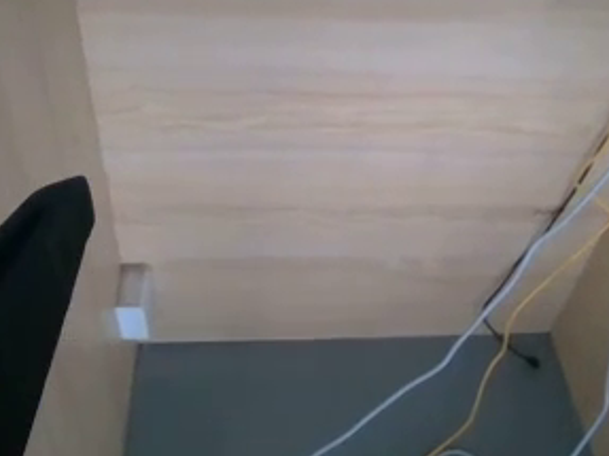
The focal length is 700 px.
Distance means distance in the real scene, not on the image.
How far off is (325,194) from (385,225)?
4.32 inches

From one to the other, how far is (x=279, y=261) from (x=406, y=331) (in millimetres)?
286

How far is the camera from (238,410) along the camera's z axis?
1.05 m

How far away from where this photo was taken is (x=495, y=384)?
1.11 m

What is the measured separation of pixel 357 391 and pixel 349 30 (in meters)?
0.58

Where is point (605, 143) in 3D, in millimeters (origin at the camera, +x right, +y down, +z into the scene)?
(386, -107, 891)

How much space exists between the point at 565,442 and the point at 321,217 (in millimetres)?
522

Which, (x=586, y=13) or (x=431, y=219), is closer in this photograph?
(x=586, y=13)

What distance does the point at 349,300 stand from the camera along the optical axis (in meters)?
1.09

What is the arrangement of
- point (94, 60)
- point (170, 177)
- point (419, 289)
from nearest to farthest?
point (94, 60), point (170, 177), point (419, 289)

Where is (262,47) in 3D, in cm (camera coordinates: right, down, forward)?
(-4.5, -19.0, 74.7)

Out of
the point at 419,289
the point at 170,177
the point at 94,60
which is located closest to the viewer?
the point at 94,60

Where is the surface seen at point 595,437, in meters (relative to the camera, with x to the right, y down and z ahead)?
(0.442, 0.321, 1.055)

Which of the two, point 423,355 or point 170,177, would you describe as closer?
point 170,177

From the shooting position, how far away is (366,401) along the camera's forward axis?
107.8cm

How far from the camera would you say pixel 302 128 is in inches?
32.87

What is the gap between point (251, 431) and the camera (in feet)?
3.40

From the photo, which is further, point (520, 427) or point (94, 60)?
point (520, 427)

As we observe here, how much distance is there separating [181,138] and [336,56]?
0.672 feet

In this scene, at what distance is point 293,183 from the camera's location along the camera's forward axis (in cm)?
89.7

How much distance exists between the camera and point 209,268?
1.00 metres

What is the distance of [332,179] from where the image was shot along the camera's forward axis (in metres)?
0.90

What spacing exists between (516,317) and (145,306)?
1.955 feet
